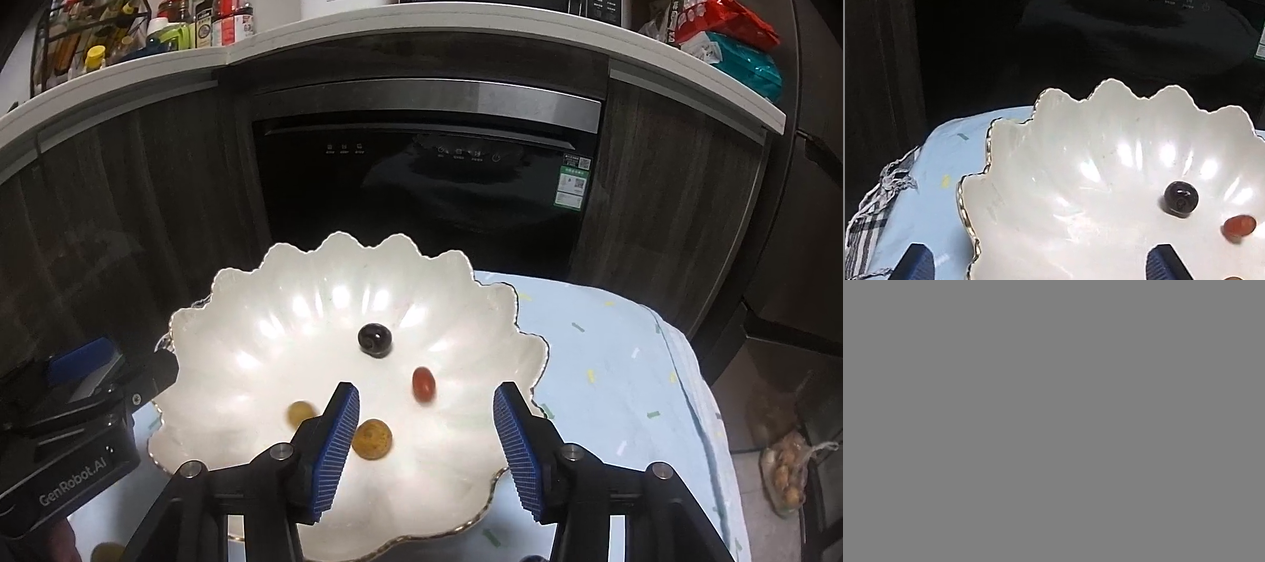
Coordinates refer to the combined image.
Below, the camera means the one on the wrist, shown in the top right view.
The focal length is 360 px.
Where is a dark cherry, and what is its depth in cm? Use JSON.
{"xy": [1179, 198], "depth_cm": 26.3}
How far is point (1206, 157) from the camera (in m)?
0.300
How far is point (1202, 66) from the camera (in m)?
0.500
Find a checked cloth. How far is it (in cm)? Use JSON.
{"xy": [867, 225], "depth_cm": 25.5}
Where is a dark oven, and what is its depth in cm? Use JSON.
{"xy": [1097, 32], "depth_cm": 50.0}
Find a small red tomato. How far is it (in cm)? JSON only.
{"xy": [1239, 227], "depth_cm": 24.9}
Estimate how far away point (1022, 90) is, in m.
0.585
